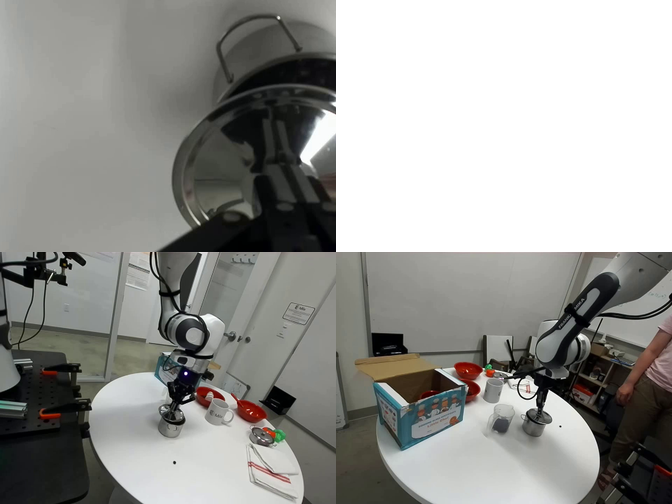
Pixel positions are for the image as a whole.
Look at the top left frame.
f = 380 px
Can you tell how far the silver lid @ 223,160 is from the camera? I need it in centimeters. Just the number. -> 18.4
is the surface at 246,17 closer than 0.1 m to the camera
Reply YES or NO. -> NO
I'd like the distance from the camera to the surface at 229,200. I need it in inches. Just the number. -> 7.5
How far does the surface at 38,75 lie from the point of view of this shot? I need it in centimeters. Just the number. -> 26.3
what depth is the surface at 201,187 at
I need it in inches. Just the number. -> 7.5
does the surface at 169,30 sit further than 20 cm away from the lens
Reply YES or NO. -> YES
